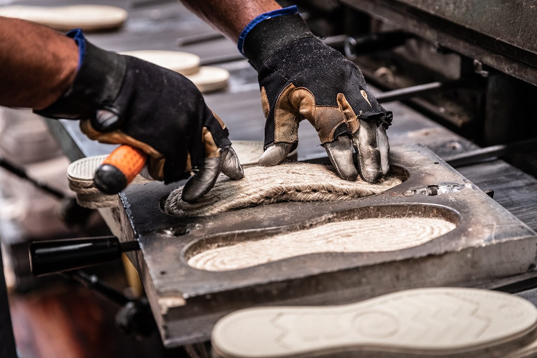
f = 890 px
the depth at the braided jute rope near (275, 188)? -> roughly 91.5 cm
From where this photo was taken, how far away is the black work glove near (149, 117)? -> roughly 83.5 cm
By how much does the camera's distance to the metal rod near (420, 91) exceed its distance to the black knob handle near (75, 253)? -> roughly 37.0 cm
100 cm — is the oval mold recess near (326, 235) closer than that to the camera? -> yes
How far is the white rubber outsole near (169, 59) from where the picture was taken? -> roughly 144.9 cm
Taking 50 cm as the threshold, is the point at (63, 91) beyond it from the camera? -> yes
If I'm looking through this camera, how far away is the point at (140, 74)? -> roughly 84.6 cm
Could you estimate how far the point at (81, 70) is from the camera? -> roughly 82.0 cm
